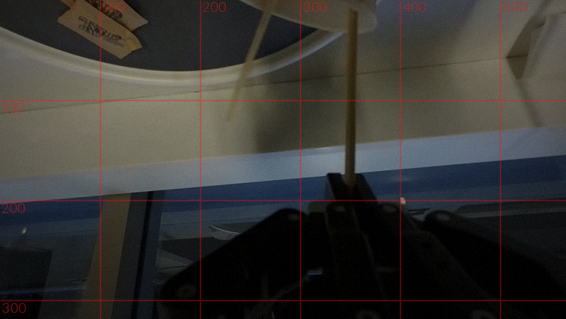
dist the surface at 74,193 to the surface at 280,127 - 34.0 cm.
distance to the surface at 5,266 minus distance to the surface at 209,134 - 56.3 cm.
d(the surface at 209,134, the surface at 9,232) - 58.7 cm.
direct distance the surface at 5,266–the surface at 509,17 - 134.1 cm.
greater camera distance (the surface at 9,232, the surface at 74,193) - The surface at 9,232.
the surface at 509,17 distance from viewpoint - 34.3 cm.
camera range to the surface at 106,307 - 45.1 cm.
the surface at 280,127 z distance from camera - 41.0 cm.
